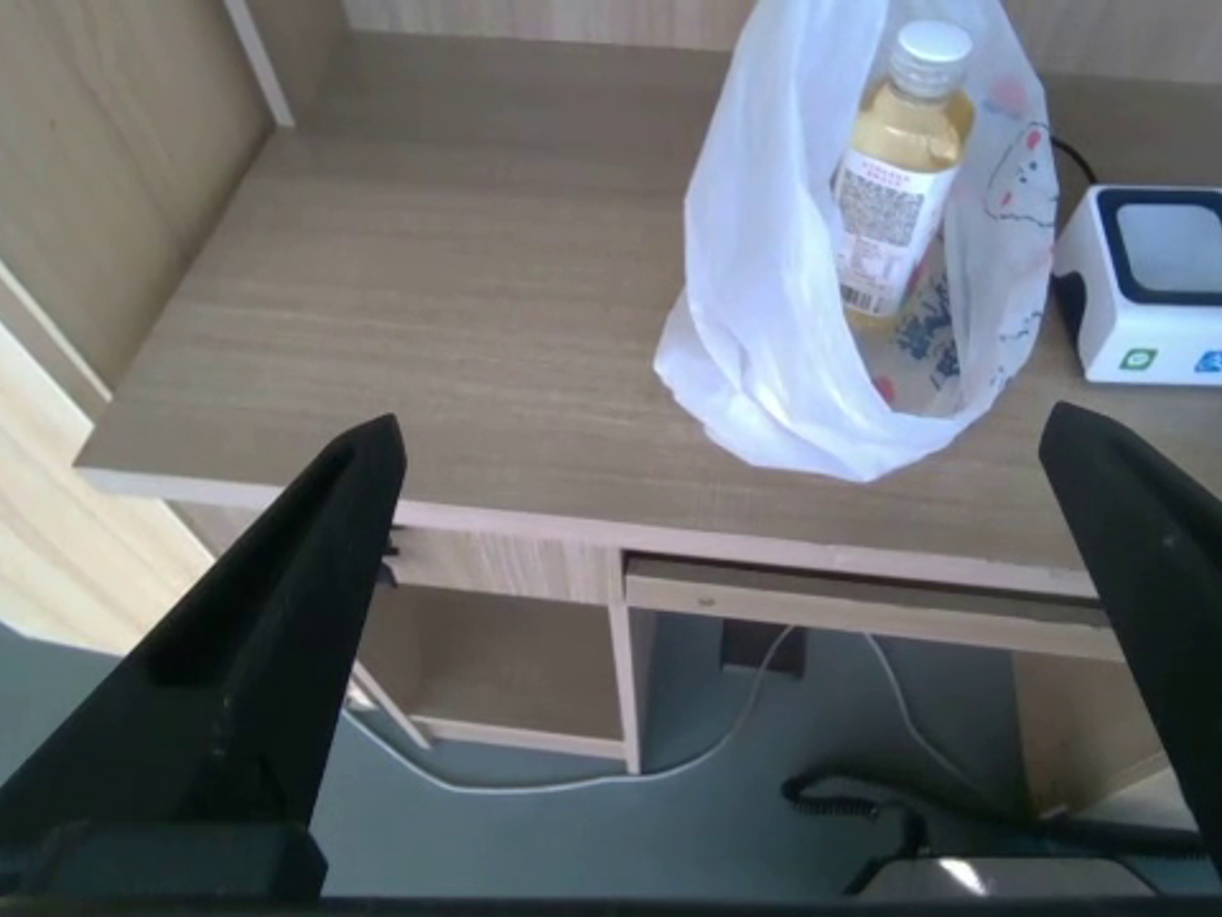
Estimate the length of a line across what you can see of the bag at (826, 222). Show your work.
True size: about 20.9 cm
Edge pixels: (689, 196), (1046, 266)
Apparent size = sqrt((1046 - 689)^2 + (266 - 196)^2) = 364 px
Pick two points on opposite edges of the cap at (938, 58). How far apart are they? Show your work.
True size: about 3.5 cm
Edge pixels: (892, 58), (968, 58)
Apparent size = 968 - 892 = 76 px
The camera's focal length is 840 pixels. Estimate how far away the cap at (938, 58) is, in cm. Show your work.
Depth = focal length * true size / apparent size = 840 * 3.5 / 76 = 38.7 cm
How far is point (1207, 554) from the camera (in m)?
0.096
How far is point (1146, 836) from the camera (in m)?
0.957
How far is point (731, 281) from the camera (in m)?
0.423
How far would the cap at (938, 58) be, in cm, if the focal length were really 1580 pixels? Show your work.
Depth = focal length * true size / apparent size = 1580 * 3.5 / 76 = 72.8 cm
